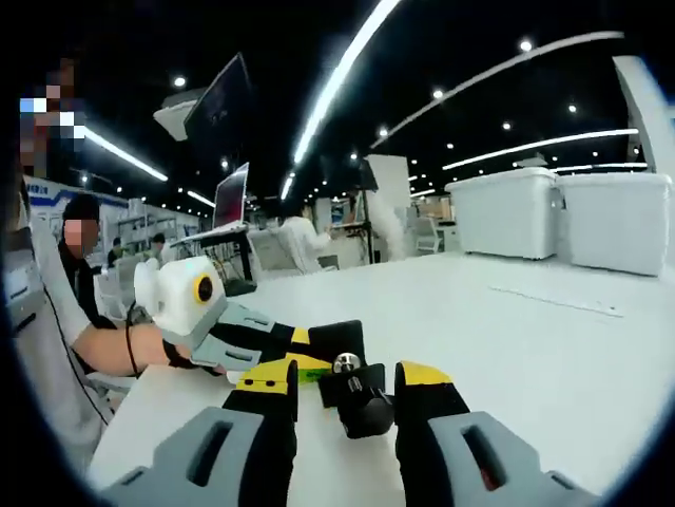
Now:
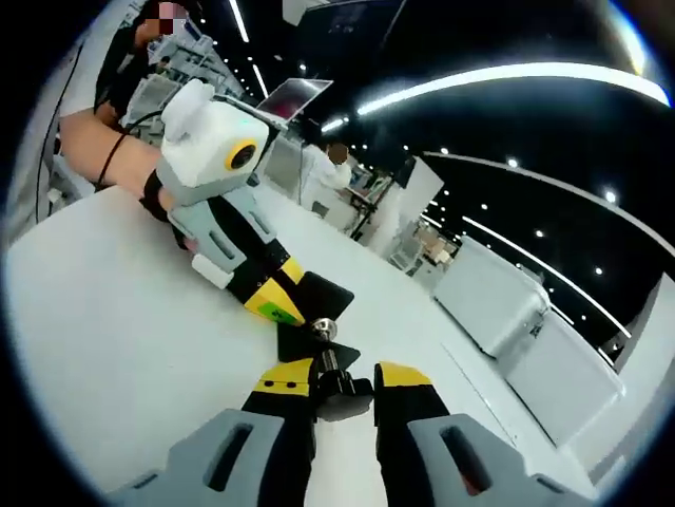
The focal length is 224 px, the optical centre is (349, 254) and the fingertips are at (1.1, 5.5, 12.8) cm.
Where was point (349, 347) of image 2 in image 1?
[372, 365]
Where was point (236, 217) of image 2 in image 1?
[238, 329]
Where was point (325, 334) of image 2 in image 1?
[347, 366]
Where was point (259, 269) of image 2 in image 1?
[279, 352]
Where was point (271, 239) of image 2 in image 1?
[272, 326]
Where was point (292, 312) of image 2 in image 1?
[320, 365]
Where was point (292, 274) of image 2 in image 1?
[302, 338]
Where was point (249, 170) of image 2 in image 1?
[220, 292]
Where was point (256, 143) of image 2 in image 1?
[206, 273]
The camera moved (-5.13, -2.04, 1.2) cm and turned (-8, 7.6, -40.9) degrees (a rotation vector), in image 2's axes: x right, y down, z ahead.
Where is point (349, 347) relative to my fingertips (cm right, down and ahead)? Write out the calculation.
In image 1: (372, 365)
Lens distortion: small
With the camera's turn undone = (372, 365) rotated by (8, -7.6, 40.9) degrees = (279, 311)
Parallax in x = 279 - 349 = -70 px
Pixels from centre = 279 - 349 = -70 px
Depth = (focal length * move right - pixels from centre * move ahead) / parallax = (224 * (-5.13) - (-70) * 1.2) / (-70) = (-1149.12 - (-84)) / (-70) = -1065.12 / (-70) = 15.2 cm
Right of the camera ≈ 0.0 cm
Down from the camera ≈ 6.7 cm
Offset = (right, down, depth) - fingertips = (0.0, 6.7, 15.2) - (1.1, 5.5, 12.8) = (-1.1, 1.2, 2.4) cm
Is that point where the fingertips would close? no
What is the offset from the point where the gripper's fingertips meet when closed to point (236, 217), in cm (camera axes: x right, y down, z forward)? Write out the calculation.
In image 1: (238, 329)
Lens distortion: too large to triangulate
Depth ≈ 16.5 cm
Right of the camera ≈ -9.2 cm
Down from the camera ≈ -3.1 cm
Offset = (right, down, depth) - fingertips = (-9.2, -3.1, 16.5) - (1.1, 5.5, 12.8) = (-10.3, -8.6, 3.7) cm
Is that point where the fingertips would close? no
